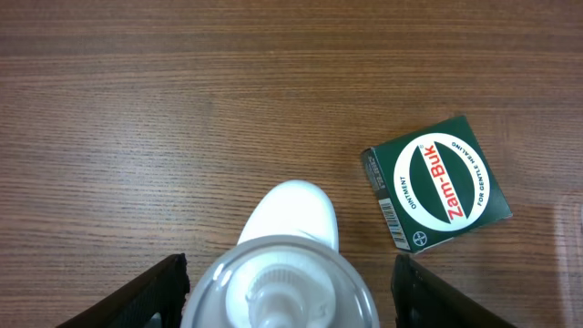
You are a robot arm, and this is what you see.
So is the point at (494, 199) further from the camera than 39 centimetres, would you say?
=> No.
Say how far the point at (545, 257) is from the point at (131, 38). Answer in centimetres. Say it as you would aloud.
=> Thirty-one centimetres.
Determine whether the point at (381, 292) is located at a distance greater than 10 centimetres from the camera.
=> Yes.
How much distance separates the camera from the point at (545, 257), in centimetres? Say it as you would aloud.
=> Eighteen centimetres.
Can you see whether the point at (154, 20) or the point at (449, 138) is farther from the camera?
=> The point at (154, 20).
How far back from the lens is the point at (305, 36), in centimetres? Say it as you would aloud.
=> Twenty-one centimetres.
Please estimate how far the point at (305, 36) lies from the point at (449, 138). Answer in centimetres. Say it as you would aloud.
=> Twelve centimetres.
